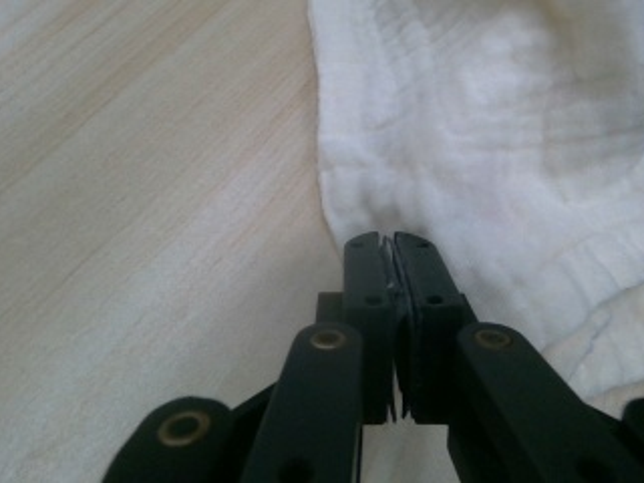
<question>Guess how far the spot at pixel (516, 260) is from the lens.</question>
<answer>113 mm</answer>
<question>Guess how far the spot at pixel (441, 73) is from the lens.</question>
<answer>140 mm</answer>
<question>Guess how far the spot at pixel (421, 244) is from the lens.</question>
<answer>96 mm</answer>
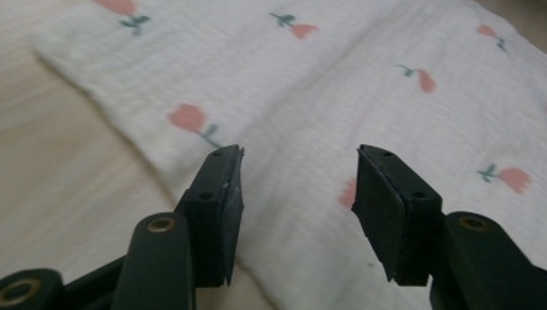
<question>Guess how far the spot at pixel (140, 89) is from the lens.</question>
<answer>138 mm</answer>
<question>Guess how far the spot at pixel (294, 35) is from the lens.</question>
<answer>182 mm</answer>
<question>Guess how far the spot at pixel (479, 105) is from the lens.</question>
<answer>202 mm</answer>
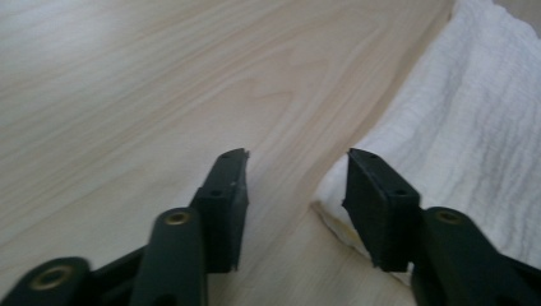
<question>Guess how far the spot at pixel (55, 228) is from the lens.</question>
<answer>102 mm</answer>
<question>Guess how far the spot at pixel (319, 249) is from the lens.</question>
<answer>122 mm</answer>
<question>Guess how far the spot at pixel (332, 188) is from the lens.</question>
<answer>132 mm</answer>
